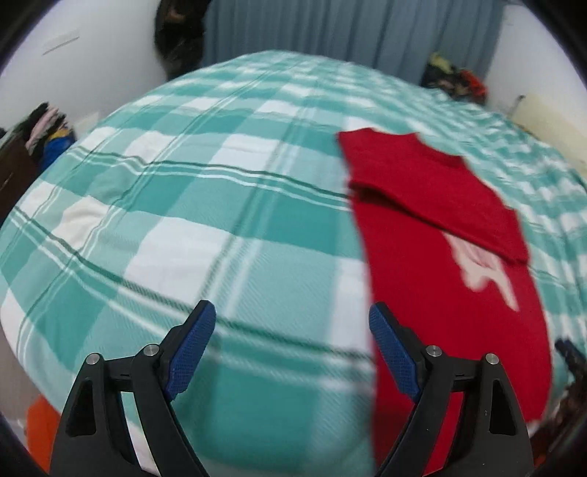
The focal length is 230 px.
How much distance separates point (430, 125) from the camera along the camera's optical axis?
19.36 inches

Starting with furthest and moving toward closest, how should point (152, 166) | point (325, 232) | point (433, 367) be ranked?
1. point (152, 166)
2. point (325, 232)
3. point (433, 367)

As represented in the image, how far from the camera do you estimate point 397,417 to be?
10.1 cm

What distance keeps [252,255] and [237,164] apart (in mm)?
130

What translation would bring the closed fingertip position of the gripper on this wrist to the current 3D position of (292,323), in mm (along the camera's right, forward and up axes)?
(1, 5, -15)

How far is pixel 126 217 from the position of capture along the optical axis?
0.599 ft

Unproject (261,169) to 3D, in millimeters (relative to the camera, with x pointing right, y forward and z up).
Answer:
(-32, 240, 81)

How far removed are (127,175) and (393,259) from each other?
31.9 centimetres

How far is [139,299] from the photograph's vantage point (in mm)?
131

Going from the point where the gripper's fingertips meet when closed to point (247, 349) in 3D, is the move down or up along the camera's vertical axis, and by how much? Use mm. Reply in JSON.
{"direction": "down", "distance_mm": 28}

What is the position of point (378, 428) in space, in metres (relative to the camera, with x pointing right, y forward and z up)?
(0.055, 0.098, -0.115)

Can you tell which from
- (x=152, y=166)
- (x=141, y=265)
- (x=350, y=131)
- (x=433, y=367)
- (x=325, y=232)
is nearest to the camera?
(x=433, y=367)

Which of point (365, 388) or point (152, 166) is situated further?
point (152, 166)

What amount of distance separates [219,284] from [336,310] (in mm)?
81

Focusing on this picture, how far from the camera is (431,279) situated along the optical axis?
0.17 metres

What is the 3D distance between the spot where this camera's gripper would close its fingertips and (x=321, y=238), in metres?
0.07

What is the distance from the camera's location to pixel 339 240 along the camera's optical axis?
0.19 metres

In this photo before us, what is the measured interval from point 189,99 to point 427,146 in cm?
48.6

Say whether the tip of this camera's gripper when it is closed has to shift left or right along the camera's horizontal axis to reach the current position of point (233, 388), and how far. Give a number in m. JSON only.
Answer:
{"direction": "left", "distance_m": 0.032}

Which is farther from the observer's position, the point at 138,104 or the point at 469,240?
the point at 138,104

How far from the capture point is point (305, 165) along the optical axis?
25.3cm

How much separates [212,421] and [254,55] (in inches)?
49.77

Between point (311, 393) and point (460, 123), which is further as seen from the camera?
point (460, 123)

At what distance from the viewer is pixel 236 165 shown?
9.51 inches

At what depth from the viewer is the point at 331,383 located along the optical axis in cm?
11.4

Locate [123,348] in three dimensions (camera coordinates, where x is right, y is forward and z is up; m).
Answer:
(-0.109, 0.105, -0.069)

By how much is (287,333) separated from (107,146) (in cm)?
39.6
